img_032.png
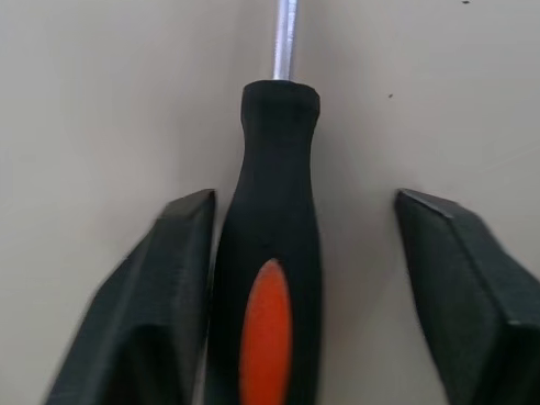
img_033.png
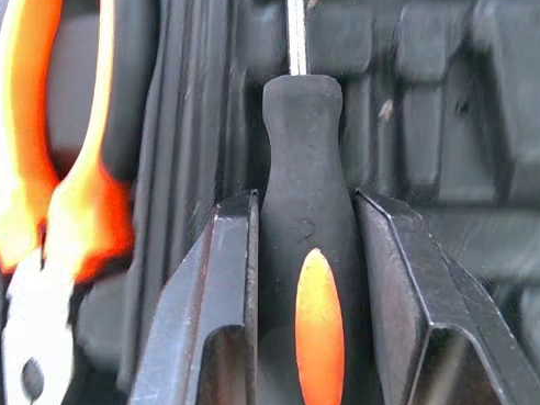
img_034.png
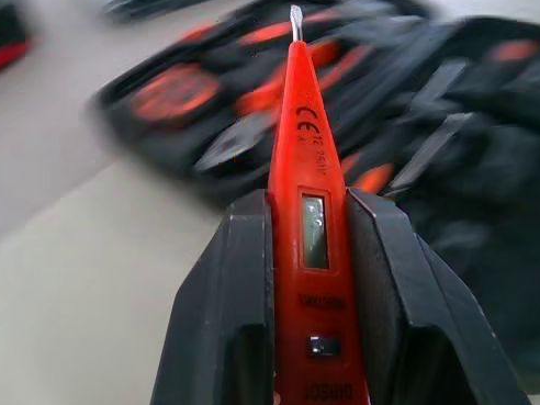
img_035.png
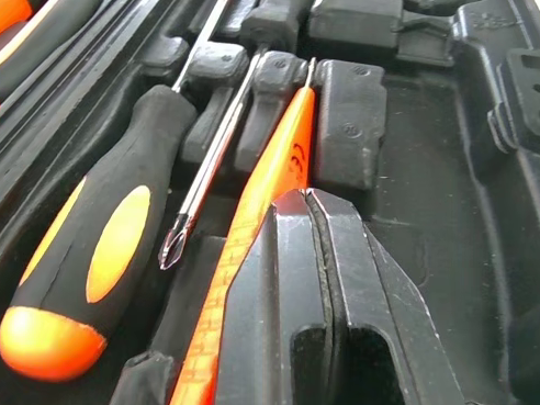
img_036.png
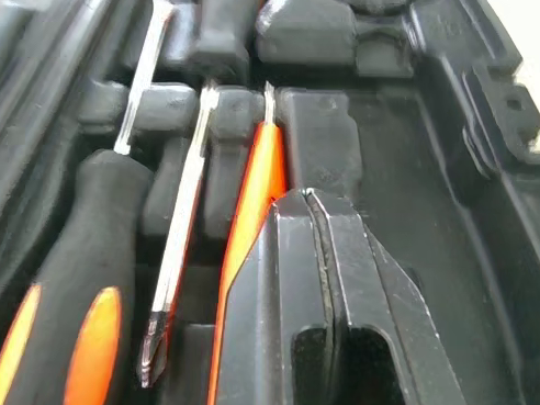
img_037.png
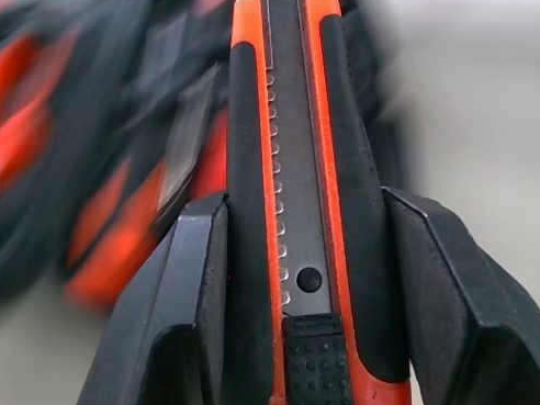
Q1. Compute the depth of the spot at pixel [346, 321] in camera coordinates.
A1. 3.0 inches

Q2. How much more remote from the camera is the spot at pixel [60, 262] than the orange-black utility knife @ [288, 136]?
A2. 2.4 inches

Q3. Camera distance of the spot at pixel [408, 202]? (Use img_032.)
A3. 3.8 inches

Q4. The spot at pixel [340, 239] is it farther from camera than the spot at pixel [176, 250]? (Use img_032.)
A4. Yes

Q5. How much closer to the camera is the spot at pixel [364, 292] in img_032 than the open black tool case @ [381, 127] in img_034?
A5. 5.6 inches

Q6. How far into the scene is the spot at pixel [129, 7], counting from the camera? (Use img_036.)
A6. 6.2 inches

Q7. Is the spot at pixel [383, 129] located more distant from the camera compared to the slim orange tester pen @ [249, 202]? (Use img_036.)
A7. Yes

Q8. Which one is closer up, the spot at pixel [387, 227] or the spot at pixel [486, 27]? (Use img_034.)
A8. The spot at pixel [387, 227]

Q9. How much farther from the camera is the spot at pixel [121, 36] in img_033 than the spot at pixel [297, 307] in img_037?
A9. 1.3 inches

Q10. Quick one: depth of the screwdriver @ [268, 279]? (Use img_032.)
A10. 3.2 inches

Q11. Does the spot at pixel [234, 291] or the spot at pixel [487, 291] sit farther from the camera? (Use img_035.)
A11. The spot at pixel [487, 291]

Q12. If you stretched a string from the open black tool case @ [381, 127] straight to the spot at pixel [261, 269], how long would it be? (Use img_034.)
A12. 7.3 inches

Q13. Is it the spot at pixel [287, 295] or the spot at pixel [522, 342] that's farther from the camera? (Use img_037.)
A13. The spot at pixel [287, 295]

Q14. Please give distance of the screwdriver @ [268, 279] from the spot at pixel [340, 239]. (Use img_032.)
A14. 0.9 inches

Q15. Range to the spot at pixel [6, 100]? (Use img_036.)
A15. 4.7 inches

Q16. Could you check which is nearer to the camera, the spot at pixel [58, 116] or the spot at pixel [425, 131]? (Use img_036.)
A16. The spot at pixel [58, 116]

